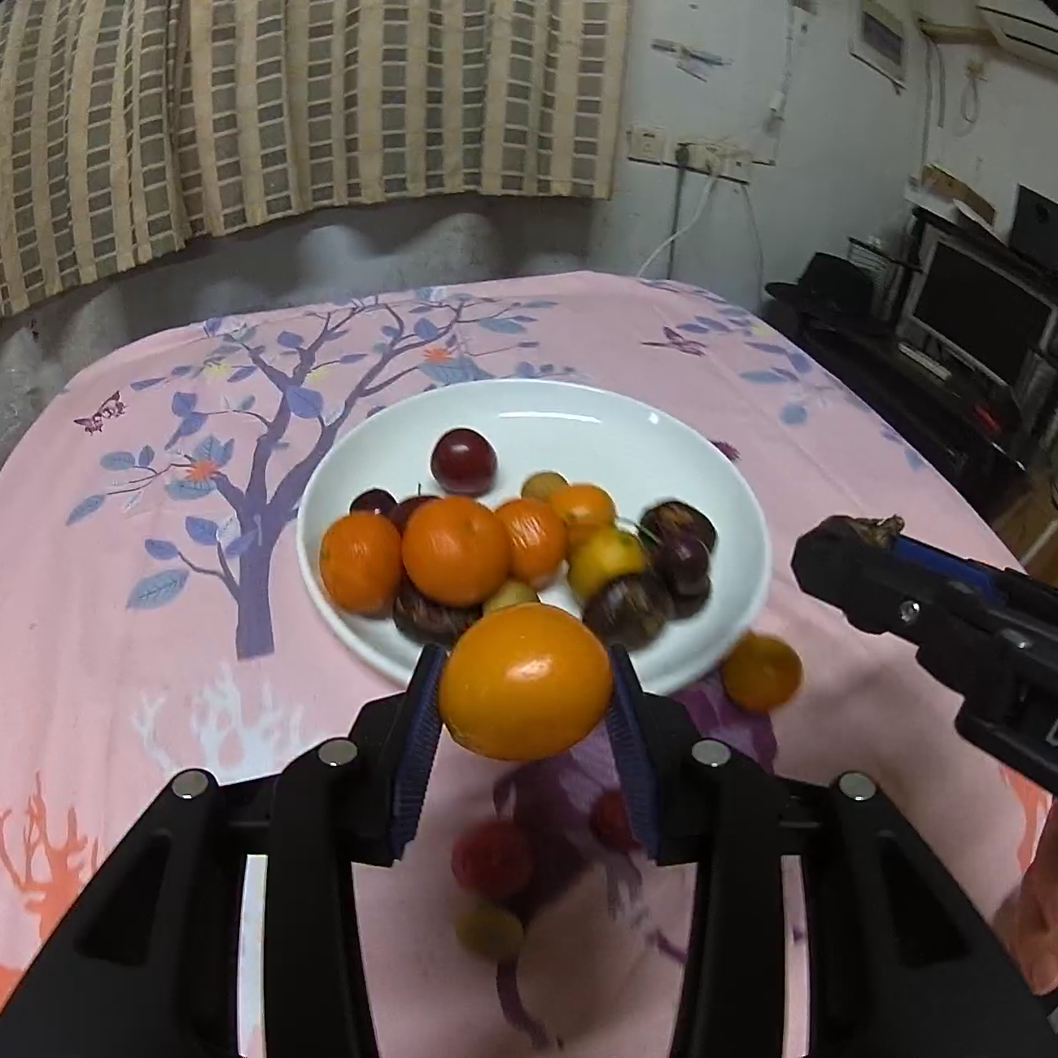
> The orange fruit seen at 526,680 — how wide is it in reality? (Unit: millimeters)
Best guess: 35 mm.
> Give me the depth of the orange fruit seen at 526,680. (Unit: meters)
0.098 m from the camera.
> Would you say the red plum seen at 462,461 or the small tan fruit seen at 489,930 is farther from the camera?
The red plum is further.
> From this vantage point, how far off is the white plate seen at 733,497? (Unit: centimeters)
28.3 cm or so.
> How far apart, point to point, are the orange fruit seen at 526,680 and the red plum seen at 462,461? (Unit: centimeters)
About 20.0 cm, straight-line.
